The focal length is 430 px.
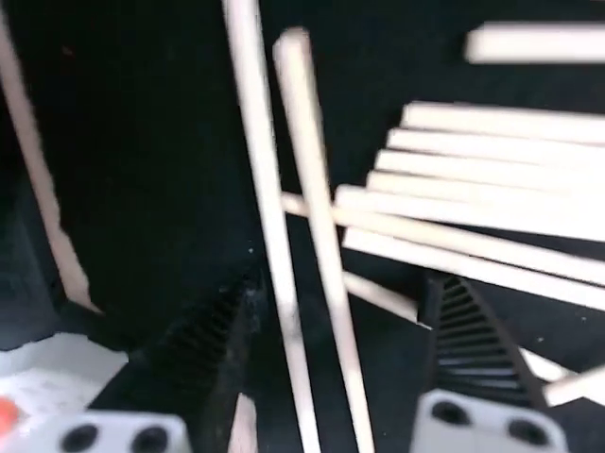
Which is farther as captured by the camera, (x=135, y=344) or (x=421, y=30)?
(x=135, y=344)

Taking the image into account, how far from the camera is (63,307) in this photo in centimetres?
13.9

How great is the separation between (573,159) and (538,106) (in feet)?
0.05

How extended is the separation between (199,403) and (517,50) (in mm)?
95

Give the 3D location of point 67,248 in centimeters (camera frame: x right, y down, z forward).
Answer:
(-6.8, 0.8, 12.7)

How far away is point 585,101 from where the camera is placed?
0.09m

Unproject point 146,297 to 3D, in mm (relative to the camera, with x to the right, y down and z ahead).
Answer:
(-47, 24, 135)

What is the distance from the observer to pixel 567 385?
131 millimetres

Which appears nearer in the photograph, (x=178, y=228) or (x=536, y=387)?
(x=536, y=387)

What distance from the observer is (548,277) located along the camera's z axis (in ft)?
0.38

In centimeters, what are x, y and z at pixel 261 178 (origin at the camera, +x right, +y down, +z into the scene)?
(-0.9, -1.0, 10.6)

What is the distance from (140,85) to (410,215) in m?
0.07

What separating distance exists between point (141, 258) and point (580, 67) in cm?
11.9

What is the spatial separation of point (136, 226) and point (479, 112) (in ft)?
0.30

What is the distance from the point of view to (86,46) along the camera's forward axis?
3.80 inches

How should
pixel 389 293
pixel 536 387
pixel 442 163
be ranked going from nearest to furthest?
pixel 536 387, pixel 442 163, pixel 389 293

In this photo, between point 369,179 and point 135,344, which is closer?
point 369,179

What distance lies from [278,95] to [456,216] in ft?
0.17

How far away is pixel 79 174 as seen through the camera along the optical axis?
11.4cm

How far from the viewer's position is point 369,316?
129 mm

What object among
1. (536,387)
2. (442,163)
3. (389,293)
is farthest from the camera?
(389,293)

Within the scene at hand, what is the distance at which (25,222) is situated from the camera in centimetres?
12.2

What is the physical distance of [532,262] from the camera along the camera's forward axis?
11.3cm
